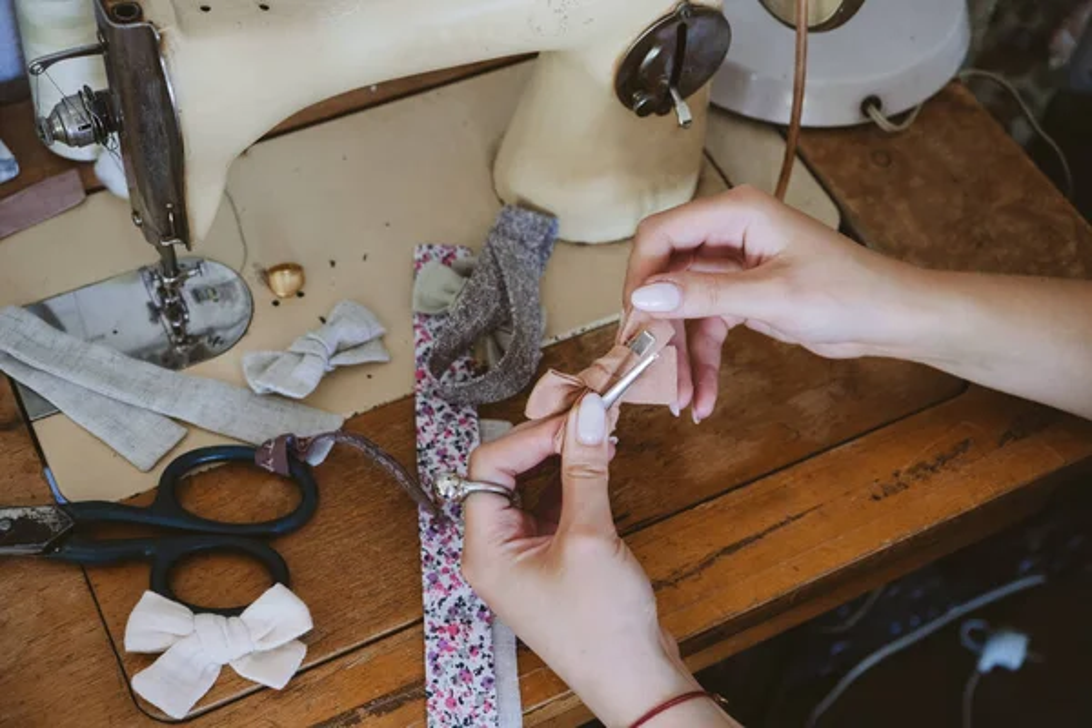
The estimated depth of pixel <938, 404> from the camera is 1.058 meters.
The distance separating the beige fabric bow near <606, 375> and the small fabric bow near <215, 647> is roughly 0.234 meters.
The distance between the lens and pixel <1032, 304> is 0.997 meters.
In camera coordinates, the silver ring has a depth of 0.914 meters.
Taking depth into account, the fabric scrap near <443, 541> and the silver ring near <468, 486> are 0.077 meters apart.
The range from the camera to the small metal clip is 0.908 meters.
